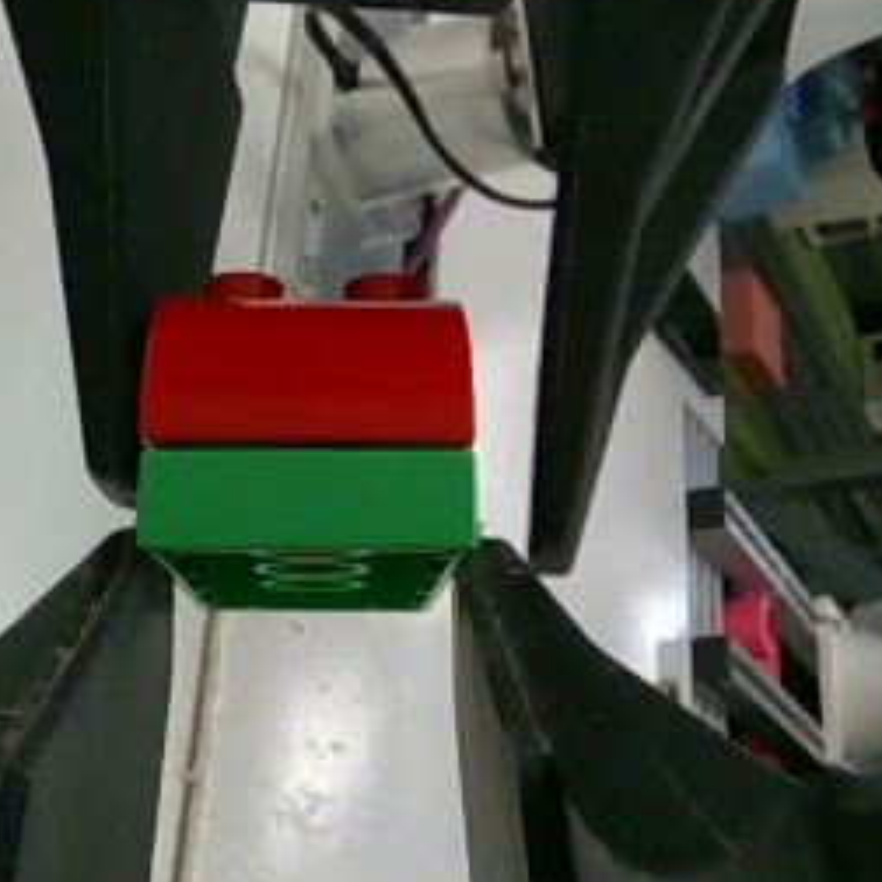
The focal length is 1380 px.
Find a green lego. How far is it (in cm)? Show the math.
Location: (264, 526)
Edge pixels: (138, 530), (477, 530)
Apparent size = 477 - 138 = 339 px
Real size ≈ 3.2 cm
Depth = focal length * real size / apparent size = 1380 * 3.2 / 339 = 13.0 cm
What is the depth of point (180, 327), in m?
0.139
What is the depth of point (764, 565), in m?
1.002
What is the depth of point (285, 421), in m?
0.132
